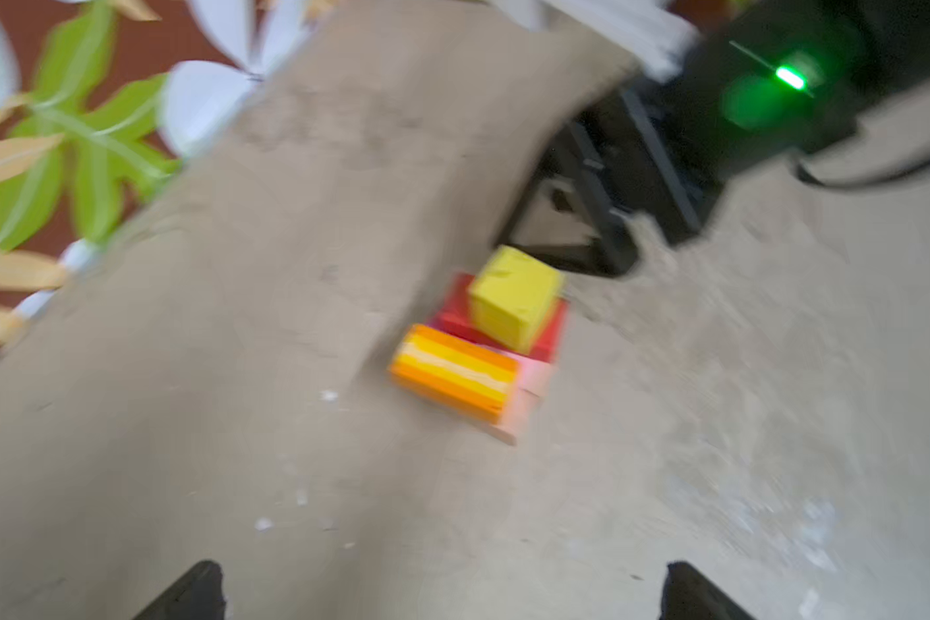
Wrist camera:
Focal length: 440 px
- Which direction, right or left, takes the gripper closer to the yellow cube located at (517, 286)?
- right
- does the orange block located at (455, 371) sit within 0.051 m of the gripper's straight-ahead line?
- yes
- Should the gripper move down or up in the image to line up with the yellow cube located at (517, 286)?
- up
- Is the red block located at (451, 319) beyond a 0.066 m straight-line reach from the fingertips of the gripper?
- yes
